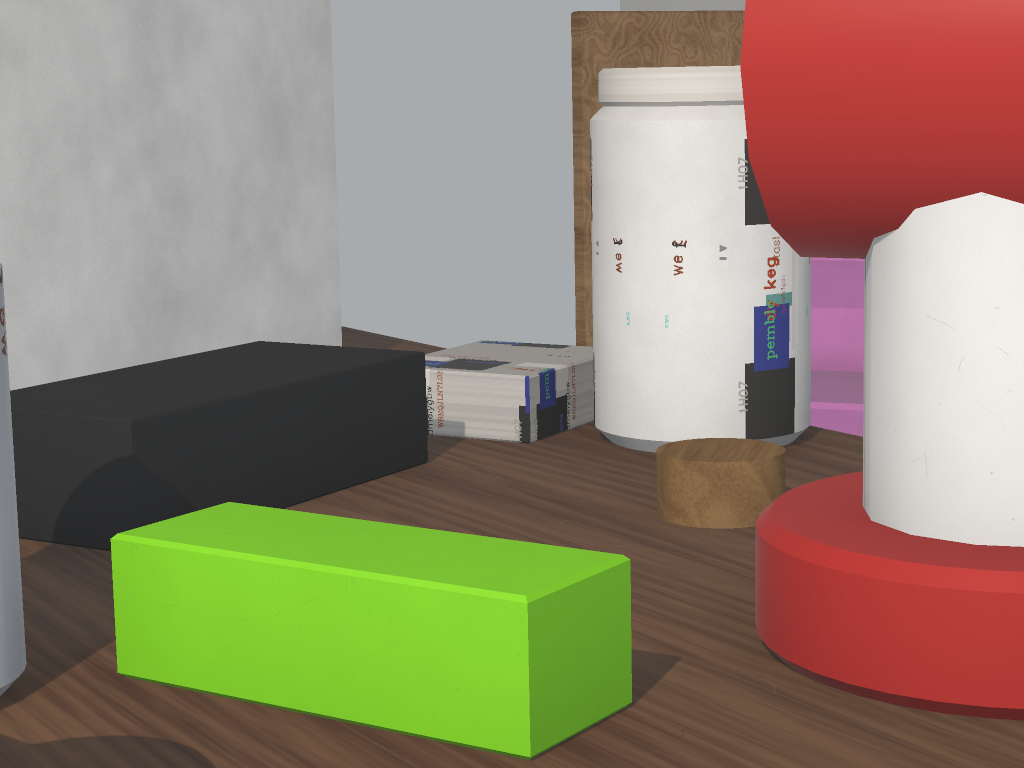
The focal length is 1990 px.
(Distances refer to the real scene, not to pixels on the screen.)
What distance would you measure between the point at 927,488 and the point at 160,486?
263mm

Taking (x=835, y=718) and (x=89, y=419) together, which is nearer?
(x=835, y=718)

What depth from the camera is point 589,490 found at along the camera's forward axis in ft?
2.342

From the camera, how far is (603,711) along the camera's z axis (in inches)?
18.09

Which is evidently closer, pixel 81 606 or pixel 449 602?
pixel 449 602

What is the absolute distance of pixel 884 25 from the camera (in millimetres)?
459

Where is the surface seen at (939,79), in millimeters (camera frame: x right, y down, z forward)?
(97, -69, 453)

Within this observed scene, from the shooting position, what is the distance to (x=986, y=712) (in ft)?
1.495

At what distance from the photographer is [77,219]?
792 mm

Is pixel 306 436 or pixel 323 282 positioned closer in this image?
pixel 306 436

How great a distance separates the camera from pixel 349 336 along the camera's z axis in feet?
3.757

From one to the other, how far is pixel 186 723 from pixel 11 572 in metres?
0.058

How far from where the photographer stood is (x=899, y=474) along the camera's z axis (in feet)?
1.609

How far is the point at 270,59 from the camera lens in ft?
3.021

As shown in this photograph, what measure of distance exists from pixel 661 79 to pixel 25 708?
0.379 m

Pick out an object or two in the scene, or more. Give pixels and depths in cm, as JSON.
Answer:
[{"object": "box", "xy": [509, 390], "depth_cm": 80.6}, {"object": "cylinder", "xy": [718, 481], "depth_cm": 64.8}]

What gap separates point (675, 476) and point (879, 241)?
18.2 cm

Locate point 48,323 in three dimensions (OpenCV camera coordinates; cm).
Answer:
(-18.2, -2.4, 77.8)
